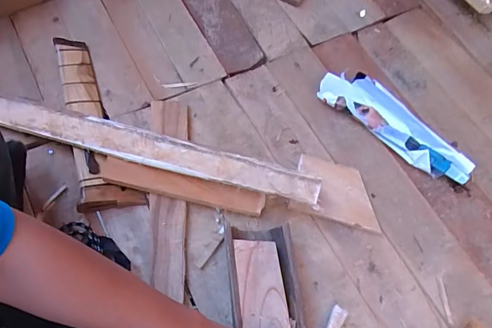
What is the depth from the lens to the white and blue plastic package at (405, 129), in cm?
63.7
